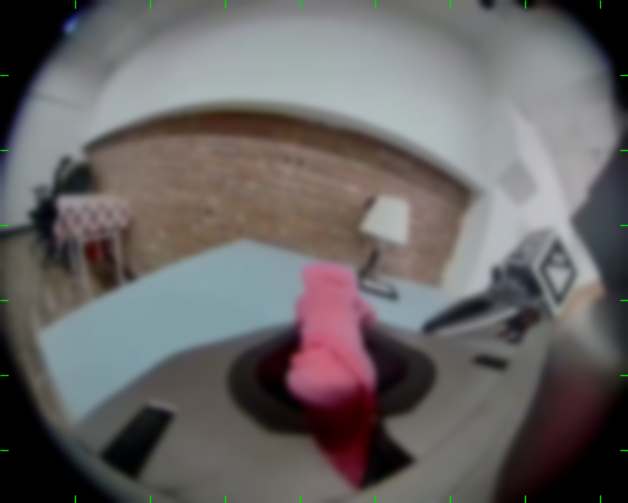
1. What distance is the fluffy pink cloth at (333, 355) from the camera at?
6.1 centimetres
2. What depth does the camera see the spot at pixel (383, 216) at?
53.3 centimetres
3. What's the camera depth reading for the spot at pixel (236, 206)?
69.3 centimetres
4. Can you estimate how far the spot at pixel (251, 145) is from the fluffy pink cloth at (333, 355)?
88.8 centimetres
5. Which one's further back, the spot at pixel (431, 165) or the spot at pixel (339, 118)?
The spot at pixel (431, 165)
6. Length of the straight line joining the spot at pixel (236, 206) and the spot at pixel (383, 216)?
69.9 centimetres
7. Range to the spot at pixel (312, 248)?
74.2 centimetres
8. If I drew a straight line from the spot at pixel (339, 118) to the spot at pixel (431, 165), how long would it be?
56.7 centimetres
